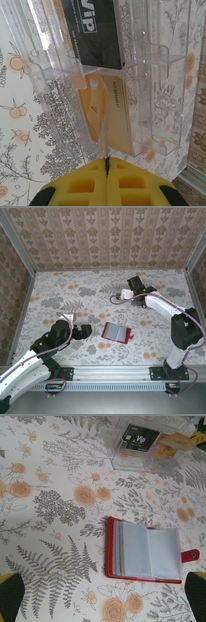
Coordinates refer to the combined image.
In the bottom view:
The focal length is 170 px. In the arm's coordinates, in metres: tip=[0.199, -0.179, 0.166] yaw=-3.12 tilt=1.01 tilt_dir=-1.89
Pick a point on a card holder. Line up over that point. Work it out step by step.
Card holder: at (144, 553)
Where the gripper would land: (48, 595)
Gap right in the picture ≈ 0.154 m
Gap up in the picture ≈ 0.069 m
Picture right, in the arm's axes = (cos(yaw), sin(yaw)) = (cos(-3.12), sin(-3.12)) = (-1.000, -0.022)
Picture up, in the arm's axes = (-sin(yaw), cos(yaw)) = (0.022, -1.000)
Move = gap right * picture right + gap up * picture up = 0.154 * (-1.000, -0.022) + 0.069 * (0.022, -1.000) = (-0.152, -0.072) m
Target = tip + move = (0.199, -0.179) + (-0.152, -0.072) = (0.047, -0.251) m
Distance to move = sqrt((-0.152)^2 + (-0.072)^2) = 0.168 m
Lined up already (within 0.02 m)? 0.168 >= 0.02, so no
